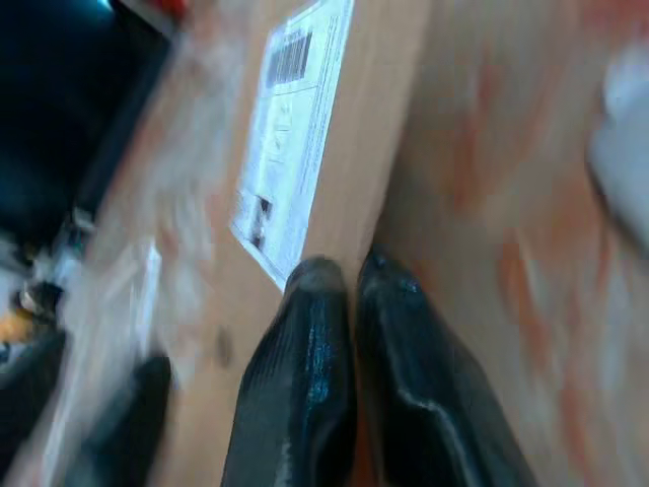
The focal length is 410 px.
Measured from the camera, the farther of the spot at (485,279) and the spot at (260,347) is the spot at (485,279).
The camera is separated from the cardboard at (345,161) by 12 centimetres.
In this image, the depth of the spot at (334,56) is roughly 13 centimetres.
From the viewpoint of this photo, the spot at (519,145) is 13 centimetres away.
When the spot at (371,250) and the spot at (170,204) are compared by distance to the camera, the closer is the spot at (371,250).
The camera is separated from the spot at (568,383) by 10 centimetres.
